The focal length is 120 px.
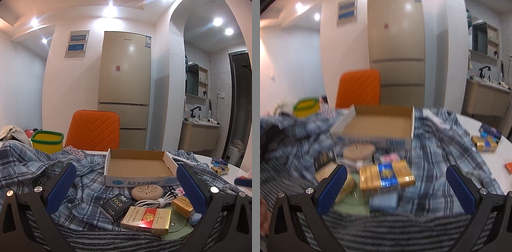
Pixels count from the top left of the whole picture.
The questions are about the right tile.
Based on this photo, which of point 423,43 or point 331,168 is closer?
point 331,168

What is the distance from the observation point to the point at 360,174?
0.610 ft

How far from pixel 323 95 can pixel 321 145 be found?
350.9cm

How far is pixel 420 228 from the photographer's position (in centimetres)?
11.2

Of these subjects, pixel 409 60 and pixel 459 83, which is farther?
pixel 459 83

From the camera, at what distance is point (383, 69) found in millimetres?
1038

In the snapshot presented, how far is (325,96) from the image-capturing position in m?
2.88

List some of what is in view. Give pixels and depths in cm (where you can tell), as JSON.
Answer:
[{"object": "striped cloth", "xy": [397, 230], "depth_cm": 10.4}, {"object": "white table", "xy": [499, 155]}, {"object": "shirt", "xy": [437, 155], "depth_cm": 26.9}, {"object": "gold-blue pack", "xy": [387, 176], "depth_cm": 17.8}]

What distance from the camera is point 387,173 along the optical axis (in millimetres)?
186

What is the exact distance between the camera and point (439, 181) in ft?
0.64

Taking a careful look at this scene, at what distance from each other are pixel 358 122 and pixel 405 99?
82.8cm

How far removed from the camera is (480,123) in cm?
39.1

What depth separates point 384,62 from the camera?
1003mm

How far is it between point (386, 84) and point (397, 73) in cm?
15.2

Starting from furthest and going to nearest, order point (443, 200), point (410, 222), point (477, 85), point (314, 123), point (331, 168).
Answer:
point (477, 85) > point (314, 123) > point (331, 168) > point (443, 200) > point (410, 222)

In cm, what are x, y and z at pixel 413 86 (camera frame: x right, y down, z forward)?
(25.6, -38.4, 108.8)

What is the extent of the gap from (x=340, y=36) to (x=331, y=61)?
0.41 meters

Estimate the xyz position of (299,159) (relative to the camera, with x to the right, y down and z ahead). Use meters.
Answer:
(-0.249, 0.089, 0.261)
